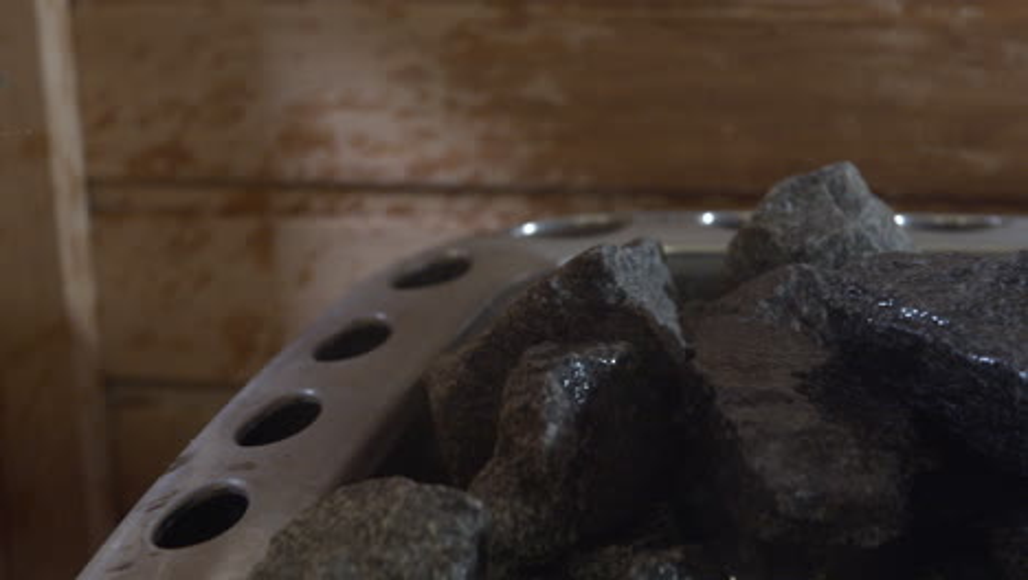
Which is the more distant of the spot at pixel column 396, row 86 and the ventilation hole @ column 572, row 227?
The spot at pixel column 396, row 86
Nearer to camera: the spot at pixel column 747, row 88, or the spot at pixel column 341, row 462?
The spot at pixel column 341, row 462
Tell me the distance from the camera to the dark stone @ column 554, row 319. (in inches)
22.4in
camera to the spot at pixel column 58, row 433 distance pls
(in inches)
38.4in
